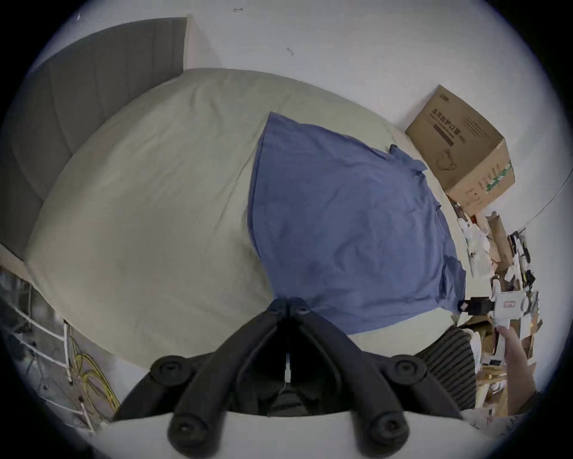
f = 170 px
**I'm trying to figure out how much farther back point x=356, y=299 is than point x=178, y=308. Any idea?**
61 millimetres

**Is point x=306, y=245 farther from the camera than point x=287, y=106, or is it the other way around?**
point x=287, y=106

**Say the depth of point x=316, y=88.**
706 millimetres

**Quick one: depth of point x=408, y=125?**
864 millimetres

**What distance is there between point x=178, y=308 and point x=316, y=88?**
1066 millimetres

